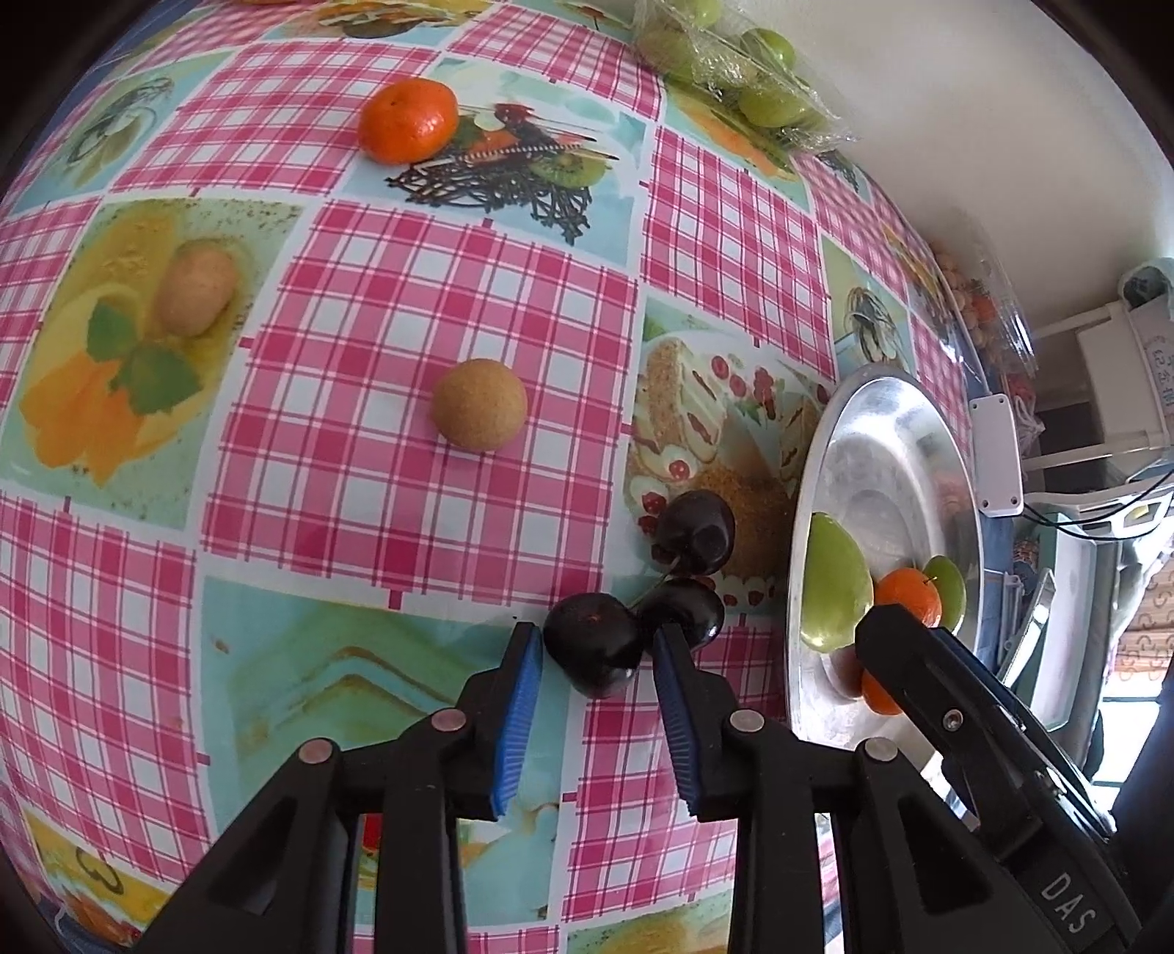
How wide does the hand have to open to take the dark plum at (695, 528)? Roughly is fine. 1 inch
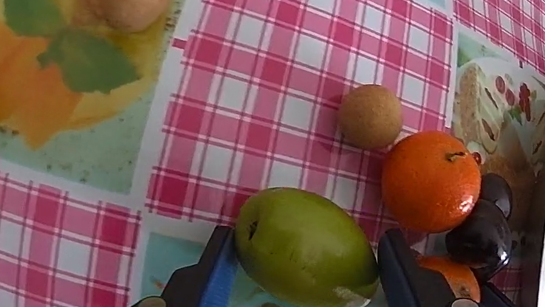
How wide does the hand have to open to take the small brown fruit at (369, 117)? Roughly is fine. 1 inch
